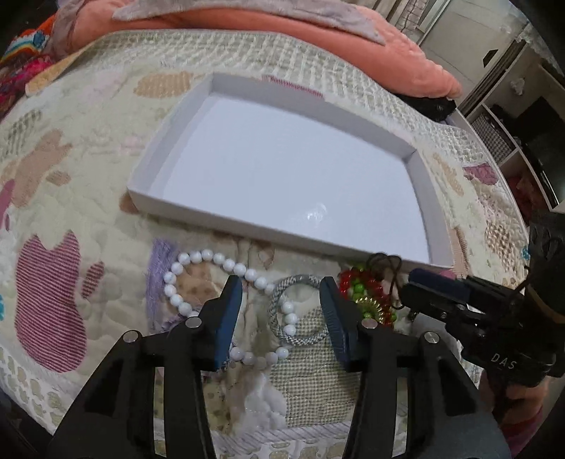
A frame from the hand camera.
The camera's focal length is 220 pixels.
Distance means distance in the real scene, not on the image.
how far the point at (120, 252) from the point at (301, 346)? 6.3 inches
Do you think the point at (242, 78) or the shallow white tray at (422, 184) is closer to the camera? The point at (242, 78)
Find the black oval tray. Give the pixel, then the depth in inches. No black oval tray in this image
